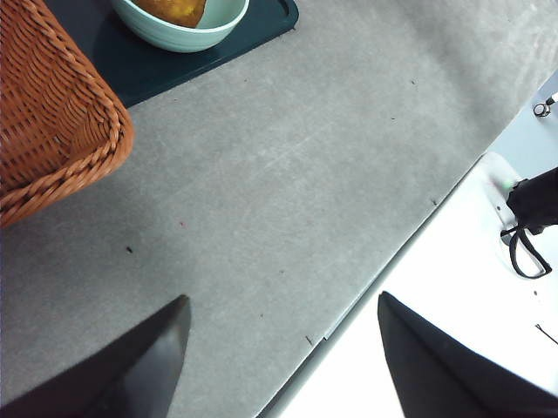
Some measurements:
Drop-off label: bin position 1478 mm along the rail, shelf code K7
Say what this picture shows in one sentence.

It shows a grey surface seen from above a gripper, with a woven basket and a pale green bowl on a dark board or tray near the top left.

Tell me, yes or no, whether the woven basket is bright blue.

No, the woven basket is brown.

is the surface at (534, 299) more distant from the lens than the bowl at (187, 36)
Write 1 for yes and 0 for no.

1

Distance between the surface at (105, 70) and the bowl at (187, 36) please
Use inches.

About 2.9 inches.

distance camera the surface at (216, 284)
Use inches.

About 12.2 inches.

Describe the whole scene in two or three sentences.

A mottled grey surface fills most of the view, with part of a brown woven basket at the left and a pale green bowl holding a yellow-brown item on a dark board or tray at the top. Two dark, blurry gripper fingers reach in from the bottom edge. Beyond the surface's edge on the right there is a white area with a black object and a cord-like loop.

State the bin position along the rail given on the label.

The bin position is 1478 mm along the rail.

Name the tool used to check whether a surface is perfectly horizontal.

A spirit level

